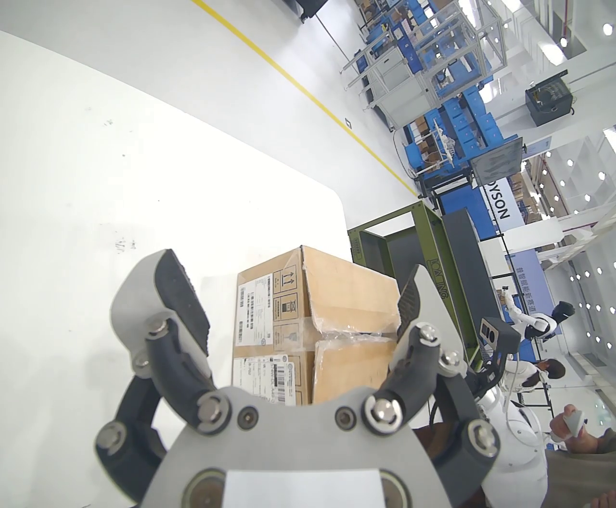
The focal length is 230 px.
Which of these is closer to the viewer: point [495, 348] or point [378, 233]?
Point [495, 348].

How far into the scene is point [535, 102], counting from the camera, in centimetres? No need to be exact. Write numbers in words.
Three hundred fifty centimetres.

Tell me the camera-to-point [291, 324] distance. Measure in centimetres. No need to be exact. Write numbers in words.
Twenty-nine centimetres.

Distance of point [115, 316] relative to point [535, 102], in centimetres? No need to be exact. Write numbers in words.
Five hundred ninety-six centimetres.

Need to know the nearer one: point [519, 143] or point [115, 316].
Point [115, 316].

